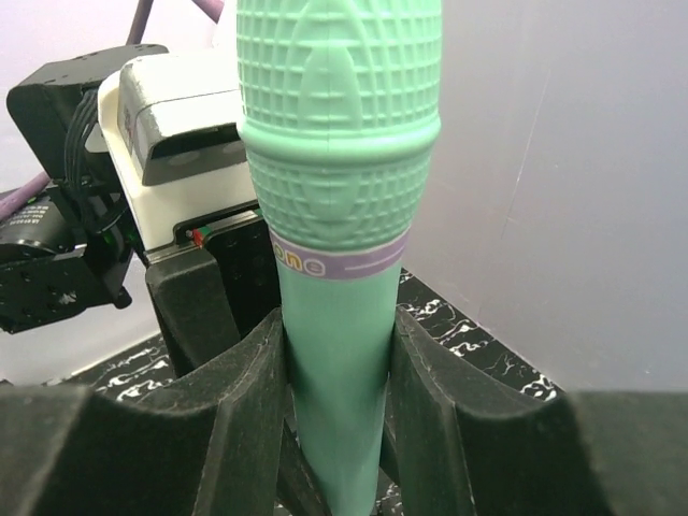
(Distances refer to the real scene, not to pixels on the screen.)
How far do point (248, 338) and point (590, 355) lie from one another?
0.63m

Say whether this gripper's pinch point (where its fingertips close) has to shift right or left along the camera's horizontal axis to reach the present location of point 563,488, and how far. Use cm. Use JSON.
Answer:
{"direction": "right", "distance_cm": 2.1}

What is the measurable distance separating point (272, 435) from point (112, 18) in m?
0.67

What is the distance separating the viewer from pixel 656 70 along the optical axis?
0.41 meters

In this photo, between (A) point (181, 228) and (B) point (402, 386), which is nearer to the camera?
(B) point (402, 386)

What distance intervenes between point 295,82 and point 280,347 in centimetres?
7.3

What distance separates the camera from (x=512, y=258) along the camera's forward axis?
2.150ft

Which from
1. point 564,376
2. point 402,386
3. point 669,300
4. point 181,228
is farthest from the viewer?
point 564,376

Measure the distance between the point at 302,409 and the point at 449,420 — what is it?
0.264 ft

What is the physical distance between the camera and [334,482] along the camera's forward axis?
15.0 centimetres

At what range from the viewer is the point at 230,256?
157mm

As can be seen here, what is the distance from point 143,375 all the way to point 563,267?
702 millimetres

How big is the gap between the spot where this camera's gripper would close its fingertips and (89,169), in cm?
13.9

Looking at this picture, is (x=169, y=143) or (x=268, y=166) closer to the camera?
(x=268, y=166)

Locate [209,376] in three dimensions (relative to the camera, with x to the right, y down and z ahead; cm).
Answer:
(-2.8, 2.3, 8.6)

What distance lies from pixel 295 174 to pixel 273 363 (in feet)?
0.17

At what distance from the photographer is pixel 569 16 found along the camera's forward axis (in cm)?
45.8

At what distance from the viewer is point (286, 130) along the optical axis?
68 millimetres

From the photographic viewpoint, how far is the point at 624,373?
0.57m

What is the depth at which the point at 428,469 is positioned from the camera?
7.7 cm

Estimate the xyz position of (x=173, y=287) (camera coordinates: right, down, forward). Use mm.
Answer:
(-55, 8, 135)

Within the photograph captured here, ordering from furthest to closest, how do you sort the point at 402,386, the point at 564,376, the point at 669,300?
1. the point at 564,376
2. the point at 669,300
3. the point at 402,386

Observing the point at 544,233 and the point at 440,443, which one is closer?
the point at 440,443

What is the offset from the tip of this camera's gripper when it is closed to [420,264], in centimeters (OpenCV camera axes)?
(15.7, -1.4, 71.1)

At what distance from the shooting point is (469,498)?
0.06m

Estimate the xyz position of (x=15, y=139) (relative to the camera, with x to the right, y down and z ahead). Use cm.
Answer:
(-44.8, -16.8, 56.8)

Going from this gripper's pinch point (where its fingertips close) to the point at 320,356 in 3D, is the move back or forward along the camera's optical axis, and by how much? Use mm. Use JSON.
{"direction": "back", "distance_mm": 39}
